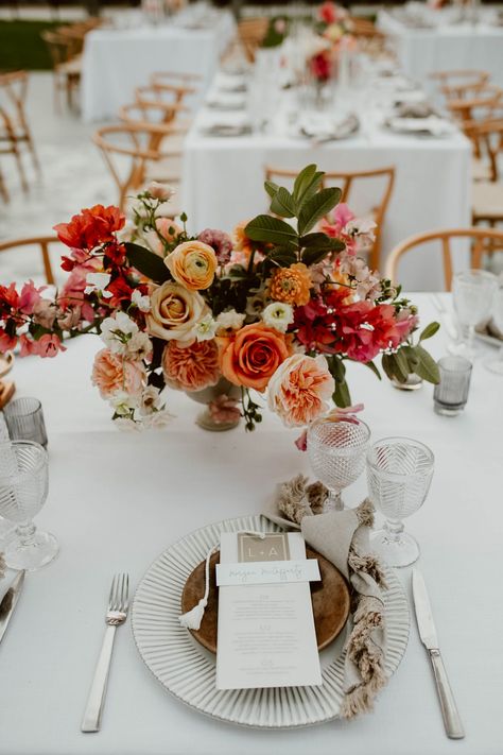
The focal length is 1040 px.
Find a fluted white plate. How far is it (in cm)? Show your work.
Position in the image: (200, 664)
Edges: (132, 608), (388, 674)
Span in pixels = sqrt((388 - 132)^2 + (674 - 608)^2) = 264 px
Real span: about 27.8 cm
Distance = focal length * real span / span in pixels = 1040 * 27.8 / 264 = 109.5 cm
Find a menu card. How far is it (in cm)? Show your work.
Position in the image: (265, 613)
Edges: (265, 535), (269, 686)
Span in pixels = sqrt((269 - 265)^2 + (686 - 535)^2) = 151 px
Real span: about 16.1 cm
Distance = focal length * real span / span in pixels = 1040 * 16.1 / 151 = 110.9 cm
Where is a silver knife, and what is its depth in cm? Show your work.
Position in the image: (435, 656)
Edges: (414, 569), (456, 737)
Span in pixels = sqrt((456 - 414)^2 + (737 - 569)^2) = 173 px
Real span: about 18.4 cm
Distance = focal length * real span / span in pixels = 1040 * 18.4 / 173 = 110.6 cm
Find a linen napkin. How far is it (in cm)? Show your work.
Position in the image: (360, 577)
Edges: (305, 477), (370, 708)
Span in pixels = sqrt((370 - 305)^2 + (708 - 477)^2) = 240 px
Real span: about 26.8 cm
Distance = focal length * real span / span in pixels = 1040 * 26.8 / 240 = 116.1 cm
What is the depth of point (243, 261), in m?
1.357
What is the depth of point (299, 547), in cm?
120.2
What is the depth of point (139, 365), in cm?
125.6
